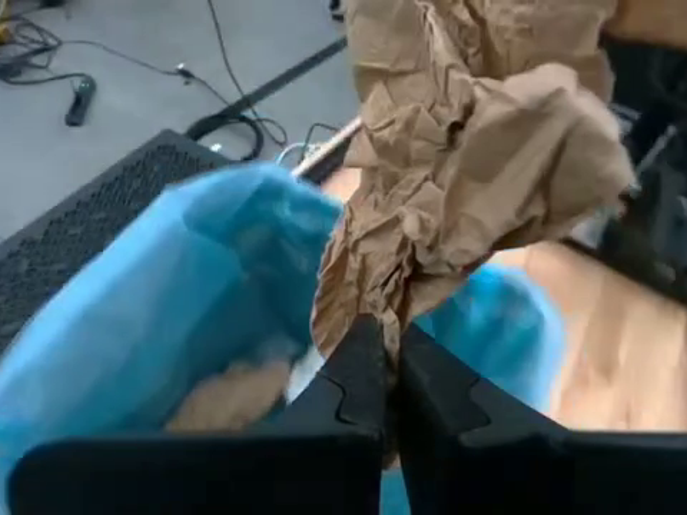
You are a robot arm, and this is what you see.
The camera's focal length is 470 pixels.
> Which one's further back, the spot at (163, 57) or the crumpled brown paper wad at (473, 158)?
spot at (163, 57)
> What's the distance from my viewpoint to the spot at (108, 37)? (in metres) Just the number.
2.237
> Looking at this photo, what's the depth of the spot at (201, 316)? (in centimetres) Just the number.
26.5
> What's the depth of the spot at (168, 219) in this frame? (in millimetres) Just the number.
235
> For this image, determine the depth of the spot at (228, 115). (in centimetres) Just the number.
195.0
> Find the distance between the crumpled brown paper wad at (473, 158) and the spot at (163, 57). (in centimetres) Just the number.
242.3
